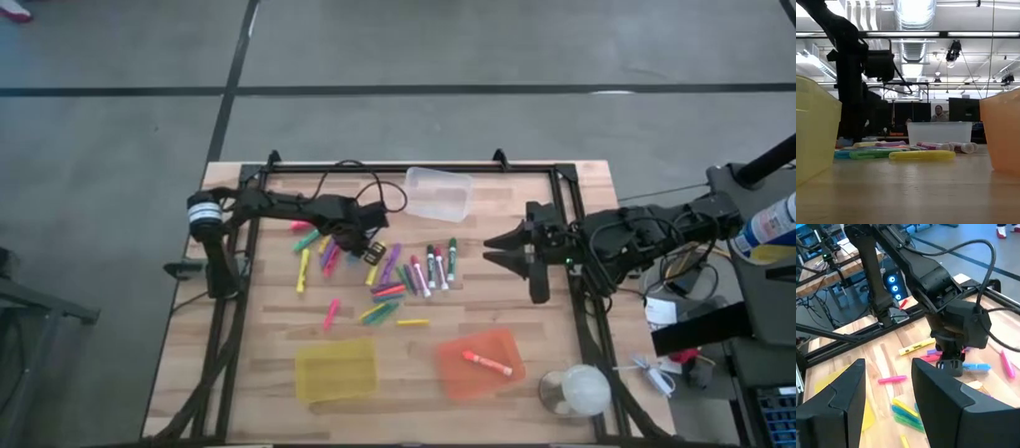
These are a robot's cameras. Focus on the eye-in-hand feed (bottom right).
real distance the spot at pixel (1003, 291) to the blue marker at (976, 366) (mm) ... 1947
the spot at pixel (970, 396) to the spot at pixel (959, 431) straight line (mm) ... 12
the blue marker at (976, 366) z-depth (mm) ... 548
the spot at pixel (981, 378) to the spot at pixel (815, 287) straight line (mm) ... 1457
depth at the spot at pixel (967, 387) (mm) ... 78
